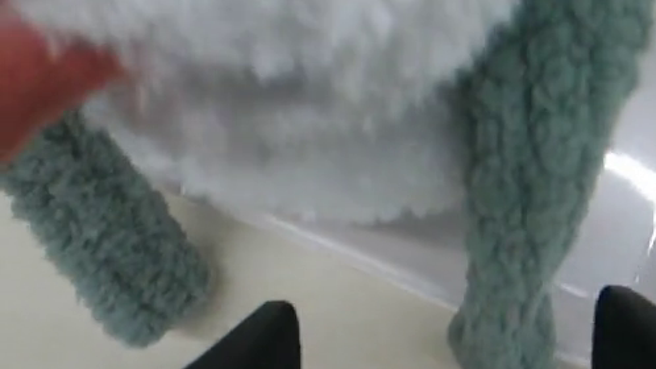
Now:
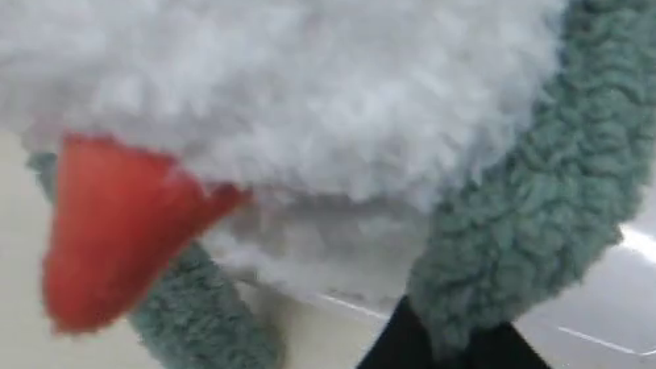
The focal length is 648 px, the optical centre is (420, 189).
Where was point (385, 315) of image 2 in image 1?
[336, 234]
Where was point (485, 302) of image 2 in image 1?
moved
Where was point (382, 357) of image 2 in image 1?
on the gripper
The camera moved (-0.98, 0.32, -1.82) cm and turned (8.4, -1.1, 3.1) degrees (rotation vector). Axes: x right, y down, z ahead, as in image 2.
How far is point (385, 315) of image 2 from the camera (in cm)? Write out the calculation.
Same point in image 1: (336, 234)
Lens distortion: small
Without the rotation = (336, 234) rotated by (-8.4, 1.1, -3.1) degrees = (352, 335)
Disparity in x = 352 − 385 = -33 px
Pixels from centre = 352 − 420 = -68 px
Depth = (focal length × move right − pixels from centre × move ahead) ÷ disparity = (648 × (-0.98) − (-68) × (-1.82)) ÷ (-33) = (-635.04 − 123.76) ÷ (-33) = -758.8 ÷ (-33) = 23.0 cm
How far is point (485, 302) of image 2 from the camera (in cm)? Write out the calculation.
Same point in image 1: it moved, so can't triangulate
Estimated depth ≈ 9.6 cm
